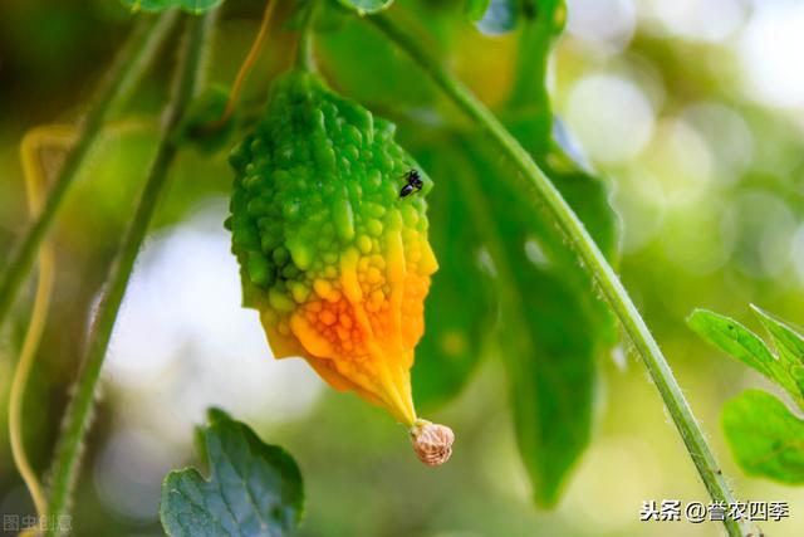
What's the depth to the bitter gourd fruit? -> 21.2 cm
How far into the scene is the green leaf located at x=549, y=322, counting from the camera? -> 31.9 cm
